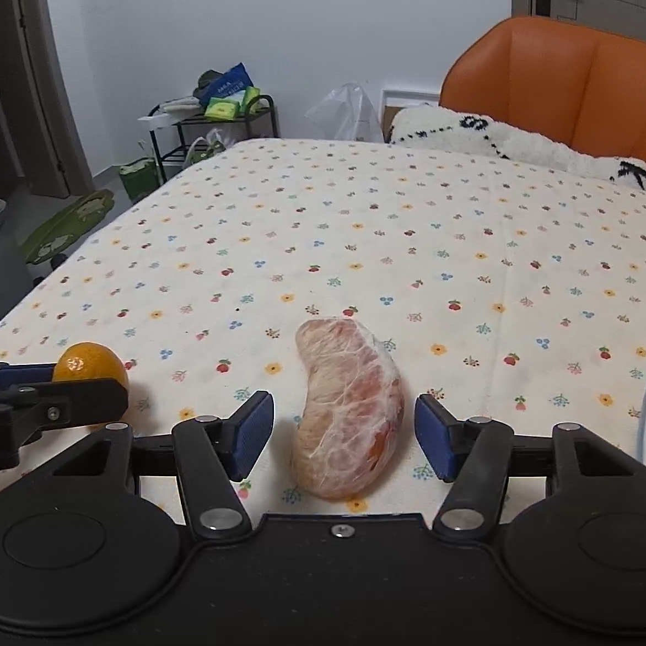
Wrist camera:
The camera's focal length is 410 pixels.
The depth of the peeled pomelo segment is 5.2 inches.
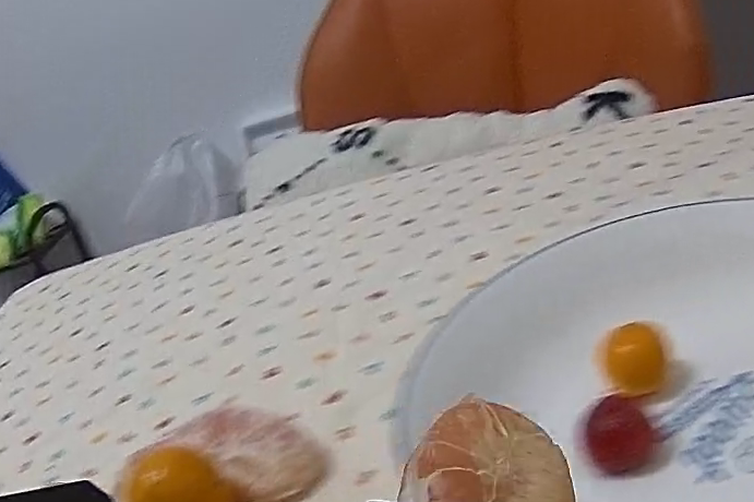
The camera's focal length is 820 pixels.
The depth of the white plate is 12.1 inches.
